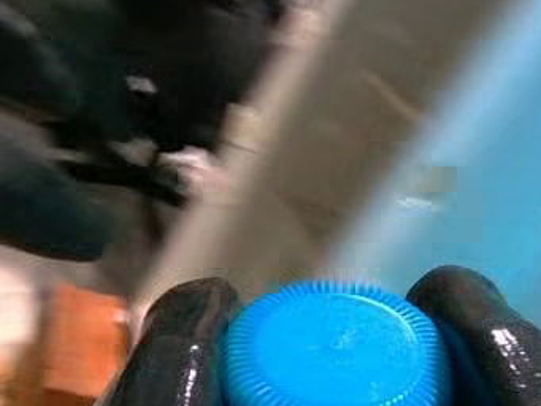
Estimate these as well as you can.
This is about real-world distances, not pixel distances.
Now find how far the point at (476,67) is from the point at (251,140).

21.7 inches.

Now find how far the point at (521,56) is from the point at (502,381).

6.8 inches.

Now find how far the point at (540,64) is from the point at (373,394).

7.0 inches.

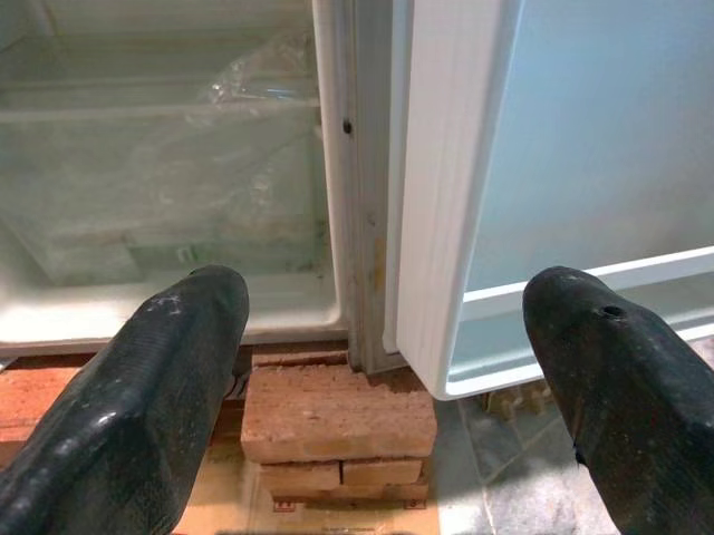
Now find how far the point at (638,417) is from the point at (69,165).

20.6 inches.

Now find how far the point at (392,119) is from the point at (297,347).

13.0 inches.

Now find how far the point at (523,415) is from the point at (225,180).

21.5 inches.

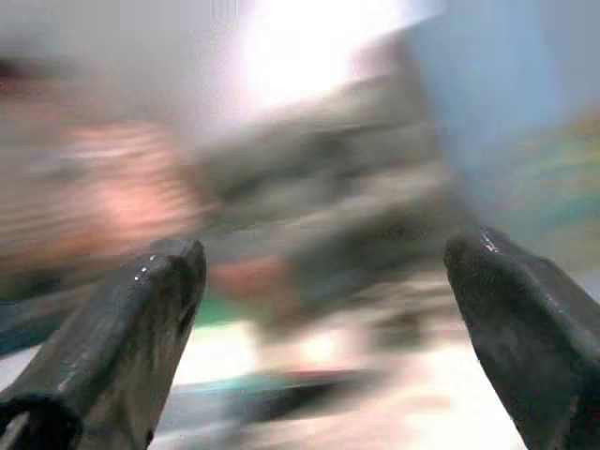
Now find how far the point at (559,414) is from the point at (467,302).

1.2 inches.

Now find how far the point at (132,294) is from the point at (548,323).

2.8 inches.

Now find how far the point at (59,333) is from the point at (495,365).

3.3 inches.

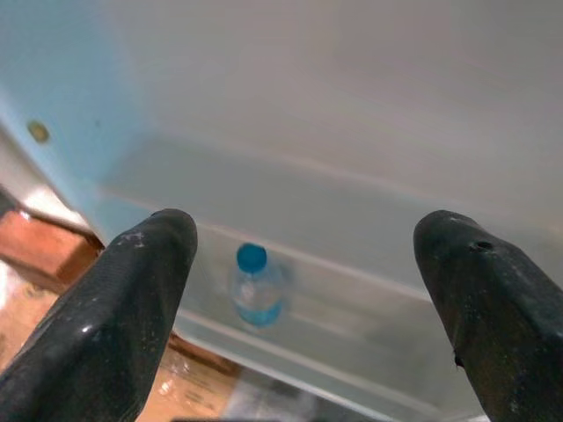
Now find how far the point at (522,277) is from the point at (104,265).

3.1 inches.

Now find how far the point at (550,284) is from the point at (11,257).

35.2 inches.

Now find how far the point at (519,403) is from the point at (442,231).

1.6 inches.

